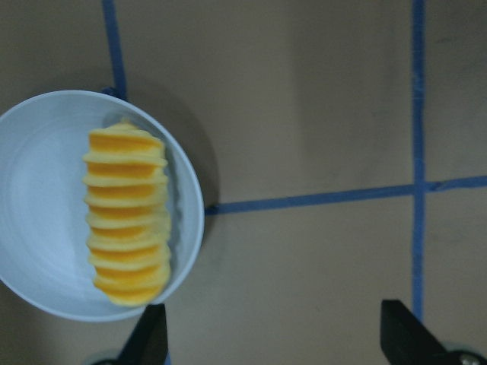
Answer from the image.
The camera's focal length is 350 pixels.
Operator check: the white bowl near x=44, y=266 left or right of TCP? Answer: Left.
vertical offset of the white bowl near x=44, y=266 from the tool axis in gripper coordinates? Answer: Down 0.037 meters.
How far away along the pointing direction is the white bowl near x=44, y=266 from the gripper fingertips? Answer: Approx. 0.160 meters.
